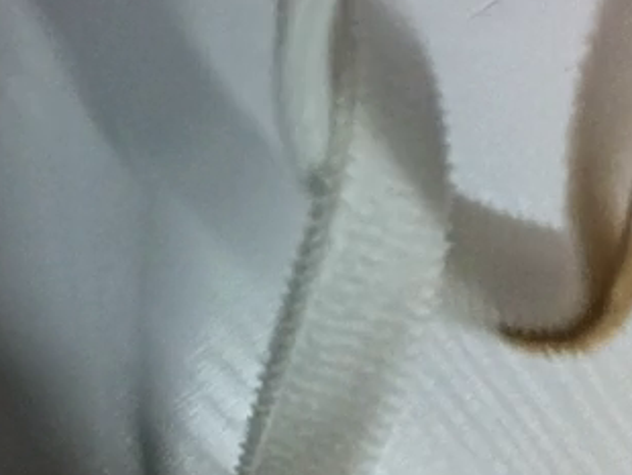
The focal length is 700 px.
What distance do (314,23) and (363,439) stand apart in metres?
0.068

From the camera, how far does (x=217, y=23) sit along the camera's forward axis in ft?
0.352

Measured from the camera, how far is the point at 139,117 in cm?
10.3

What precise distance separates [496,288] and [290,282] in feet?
0.120

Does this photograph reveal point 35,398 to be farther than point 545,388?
No

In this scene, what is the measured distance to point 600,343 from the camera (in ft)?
0.401

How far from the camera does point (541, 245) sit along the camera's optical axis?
12.0cm

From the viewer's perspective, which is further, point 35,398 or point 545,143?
point 545,143

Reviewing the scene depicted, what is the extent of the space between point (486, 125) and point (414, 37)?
2.0cm

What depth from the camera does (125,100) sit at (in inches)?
4.03

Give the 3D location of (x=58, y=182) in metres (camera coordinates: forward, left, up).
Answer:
(0.098, 0.039, 0.008)

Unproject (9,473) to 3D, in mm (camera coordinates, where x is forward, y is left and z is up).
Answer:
(93, 45, -36)

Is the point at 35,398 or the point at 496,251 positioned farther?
the point at 496,251

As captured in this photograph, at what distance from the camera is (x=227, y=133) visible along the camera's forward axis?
0.106 metres

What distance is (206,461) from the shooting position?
101mm

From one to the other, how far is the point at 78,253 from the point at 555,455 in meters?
0.089

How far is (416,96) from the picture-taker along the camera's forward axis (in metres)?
0.115

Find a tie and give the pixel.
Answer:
[335,314]
